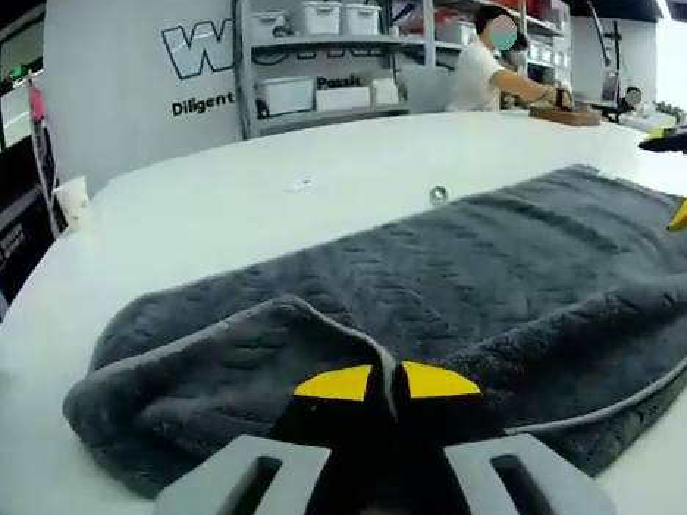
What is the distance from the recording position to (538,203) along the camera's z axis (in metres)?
0.301

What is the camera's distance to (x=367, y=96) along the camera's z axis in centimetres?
237.8

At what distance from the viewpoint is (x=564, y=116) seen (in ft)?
3.113

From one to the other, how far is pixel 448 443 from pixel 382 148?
23.92 inches

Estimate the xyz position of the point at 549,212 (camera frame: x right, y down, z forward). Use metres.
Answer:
(0.218, -0.045, 0.276)

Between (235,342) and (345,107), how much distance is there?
2.423m

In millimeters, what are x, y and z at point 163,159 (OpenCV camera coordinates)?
(-1500, -752, 2155)

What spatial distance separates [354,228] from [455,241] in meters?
0.100

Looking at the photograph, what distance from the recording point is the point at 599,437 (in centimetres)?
8.8

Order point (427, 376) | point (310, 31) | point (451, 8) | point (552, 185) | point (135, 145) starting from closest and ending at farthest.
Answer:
point (427, 376)
point (552, 185)
point (310, 31)
point (135, 145)
point (451, 8)

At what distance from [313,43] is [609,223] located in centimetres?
224.8

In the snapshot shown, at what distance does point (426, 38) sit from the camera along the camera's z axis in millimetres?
2025

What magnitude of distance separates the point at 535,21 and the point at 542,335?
13.986 ft

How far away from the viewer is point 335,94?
2.218 meters

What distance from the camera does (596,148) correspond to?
1.847 ft

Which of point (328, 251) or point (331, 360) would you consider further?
point (328, 251)

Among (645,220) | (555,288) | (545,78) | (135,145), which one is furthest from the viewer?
(545,78)

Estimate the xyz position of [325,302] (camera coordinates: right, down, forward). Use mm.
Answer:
(-12, 30, 206)

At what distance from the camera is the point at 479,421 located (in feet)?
0.233

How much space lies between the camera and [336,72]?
2.498 m

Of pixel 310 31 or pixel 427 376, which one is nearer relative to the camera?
pixel 427 376

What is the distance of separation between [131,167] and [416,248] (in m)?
2.606

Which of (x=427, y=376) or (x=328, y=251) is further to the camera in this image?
(x=328, y=251)
